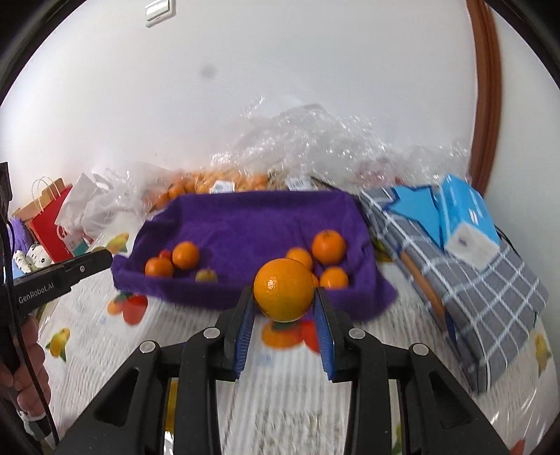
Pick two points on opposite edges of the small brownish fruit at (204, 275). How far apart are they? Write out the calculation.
True size ≈ 2.6 cm
Edges: (195, 275), (217, 275)
Size in the image = 217 - 195 = 22 px
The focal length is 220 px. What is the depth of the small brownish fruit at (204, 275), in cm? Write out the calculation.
Depth = focal length × true size / size in the image = 220 × 2.6 / 22 = 26.0 cm
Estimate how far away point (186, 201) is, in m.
0.39
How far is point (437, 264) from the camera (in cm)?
19.9
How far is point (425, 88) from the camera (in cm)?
32.5
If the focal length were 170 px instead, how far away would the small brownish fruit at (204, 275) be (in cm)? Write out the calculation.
Depth = focal length × true size / size in the image = 170 × 2.6 / 22 = 20.1 cm
